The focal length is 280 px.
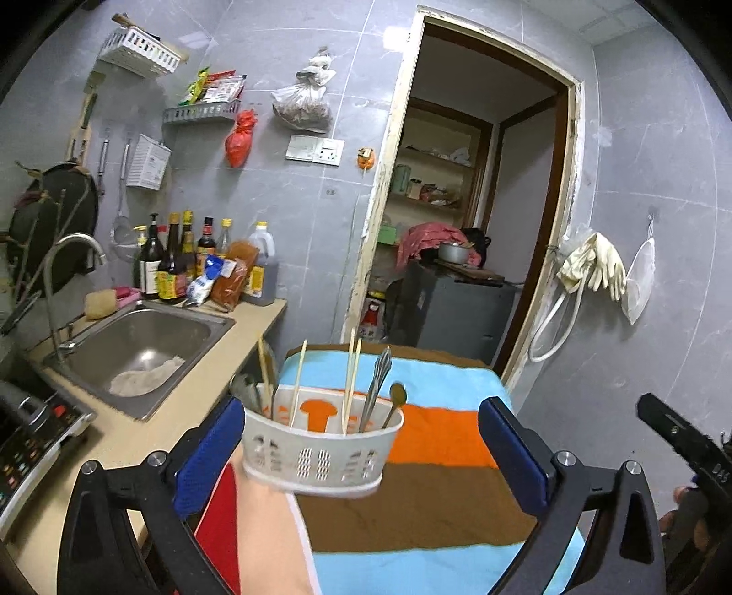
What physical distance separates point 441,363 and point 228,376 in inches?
19.42

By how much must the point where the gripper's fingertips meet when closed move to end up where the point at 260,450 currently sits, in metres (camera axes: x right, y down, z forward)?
(-0.115, 0.114, 0.152)

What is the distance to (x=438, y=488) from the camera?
0.348 m

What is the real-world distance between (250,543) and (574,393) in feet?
3.549

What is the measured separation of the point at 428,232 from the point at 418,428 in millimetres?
1630

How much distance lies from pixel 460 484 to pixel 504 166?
6.689 feet

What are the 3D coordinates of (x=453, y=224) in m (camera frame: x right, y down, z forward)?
(0.750, -0.779, 2.128)

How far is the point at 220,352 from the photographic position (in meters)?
0.559

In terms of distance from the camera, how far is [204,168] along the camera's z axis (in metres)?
0.752

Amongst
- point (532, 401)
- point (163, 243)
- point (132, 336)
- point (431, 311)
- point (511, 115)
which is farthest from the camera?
point (511, 115)

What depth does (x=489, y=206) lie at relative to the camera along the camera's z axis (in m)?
1.838

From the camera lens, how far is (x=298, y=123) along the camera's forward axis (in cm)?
66.7

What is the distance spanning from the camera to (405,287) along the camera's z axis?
174.2cm

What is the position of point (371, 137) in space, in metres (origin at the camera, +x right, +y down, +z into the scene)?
(0.030, -0.564, 0.747)

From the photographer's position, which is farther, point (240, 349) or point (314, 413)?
point (240, 349)

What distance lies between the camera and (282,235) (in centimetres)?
85.3

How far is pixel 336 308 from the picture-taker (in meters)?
0.952

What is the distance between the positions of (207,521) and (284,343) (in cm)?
79.8

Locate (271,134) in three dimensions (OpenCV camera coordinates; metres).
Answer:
(-0.289, -0.591, 0.727)

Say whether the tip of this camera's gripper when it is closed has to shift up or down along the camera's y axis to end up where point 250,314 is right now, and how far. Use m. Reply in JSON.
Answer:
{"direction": "up", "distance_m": 0.050}

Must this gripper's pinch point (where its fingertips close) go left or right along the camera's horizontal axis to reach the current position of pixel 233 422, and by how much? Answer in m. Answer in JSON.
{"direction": "left", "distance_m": 0.049}

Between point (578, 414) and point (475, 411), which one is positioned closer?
point (475, 411)

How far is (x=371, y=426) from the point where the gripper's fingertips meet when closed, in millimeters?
231

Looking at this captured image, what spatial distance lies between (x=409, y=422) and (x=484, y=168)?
6.931ft

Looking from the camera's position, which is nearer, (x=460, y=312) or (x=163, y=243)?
(x=163, y=243)

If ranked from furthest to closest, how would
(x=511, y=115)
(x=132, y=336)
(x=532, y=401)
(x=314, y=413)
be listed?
1. (x=511, y=115)
2. (x=532, y=401)
3. (x=132, y=336)
4. (x=314, y=413)

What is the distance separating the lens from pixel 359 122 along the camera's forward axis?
28.58 inches
